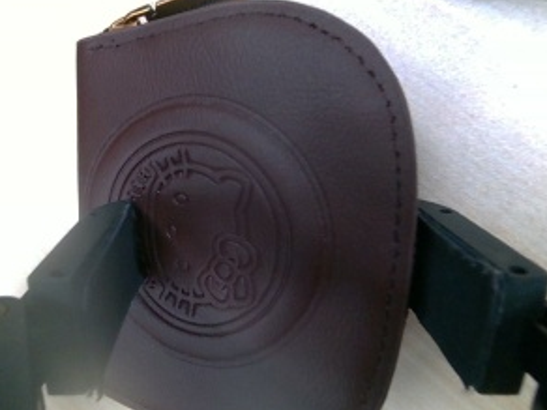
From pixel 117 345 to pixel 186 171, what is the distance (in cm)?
4.7

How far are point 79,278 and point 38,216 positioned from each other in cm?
9.3

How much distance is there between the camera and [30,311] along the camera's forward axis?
0.061 metres

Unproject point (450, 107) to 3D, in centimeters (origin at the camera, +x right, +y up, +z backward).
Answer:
(4.1, 2.3, -10.1)

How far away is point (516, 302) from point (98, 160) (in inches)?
3.57

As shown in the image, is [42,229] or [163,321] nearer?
[163,321]

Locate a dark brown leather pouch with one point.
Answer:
[244, 118]

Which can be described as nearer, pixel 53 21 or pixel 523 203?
pixel 523 203

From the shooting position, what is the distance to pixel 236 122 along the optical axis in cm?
8.8

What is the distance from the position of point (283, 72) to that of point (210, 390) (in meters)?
0.077

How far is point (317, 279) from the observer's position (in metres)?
0.089

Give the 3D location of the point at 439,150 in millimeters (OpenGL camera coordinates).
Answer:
(40, 13, -104)

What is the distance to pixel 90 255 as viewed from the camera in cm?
6.9

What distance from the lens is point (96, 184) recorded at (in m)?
0.100

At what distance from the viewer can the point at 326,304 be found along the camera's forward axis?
0.089 metres

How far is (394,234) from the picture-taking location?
0.276 ft

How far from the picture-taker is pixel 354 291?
87mm
